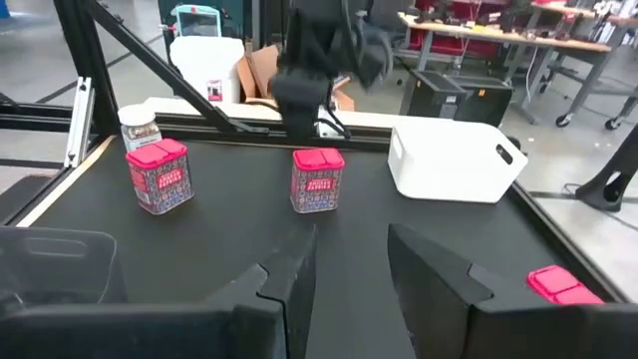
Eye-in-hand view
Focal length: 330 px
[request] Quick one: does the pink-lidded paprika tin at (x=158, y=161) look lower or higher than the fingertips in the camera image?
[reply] higher
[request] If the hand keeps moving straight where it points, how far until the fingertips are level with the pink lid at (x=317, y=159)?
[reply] 32.7 centimetres
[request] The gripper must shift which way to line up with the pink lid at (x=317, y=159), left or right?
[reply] left
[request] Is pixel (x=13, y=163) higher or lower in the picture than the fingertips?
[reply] higher
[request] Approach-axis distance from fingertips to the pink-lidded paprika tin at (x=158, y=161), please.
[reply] 28.9 centimetres
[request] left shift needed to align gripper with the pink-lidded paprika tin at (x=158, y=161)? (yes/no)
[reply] yes
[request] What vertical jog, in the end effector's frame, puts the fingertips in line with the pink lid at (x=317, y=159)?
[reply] down: 7.2 centimetres
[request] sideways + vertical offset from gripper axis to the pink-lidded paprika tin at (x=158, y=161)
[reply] left: 21.2 centimetres, then down: 6.3 centimetres
